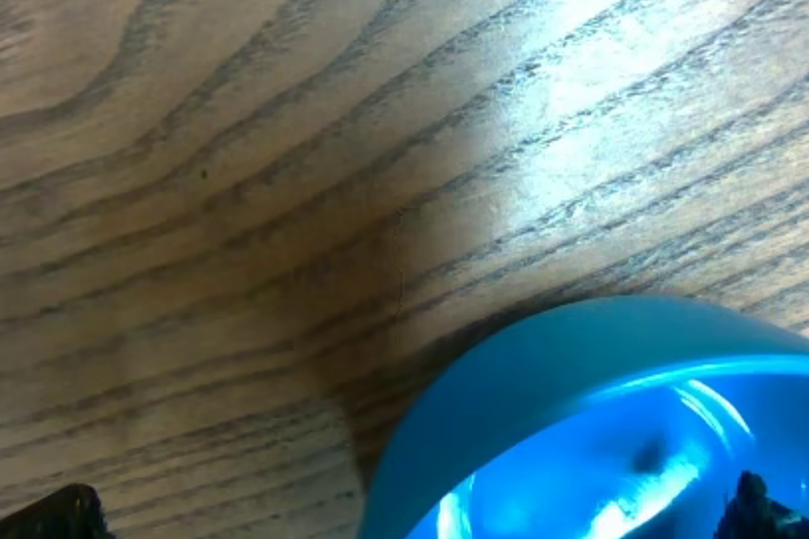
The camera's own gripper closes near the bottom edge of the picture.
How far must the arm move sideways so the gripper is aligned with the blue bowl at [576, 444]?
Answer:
right 2.7cm
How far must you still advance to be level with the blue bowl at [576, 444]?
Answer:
~1.6cm
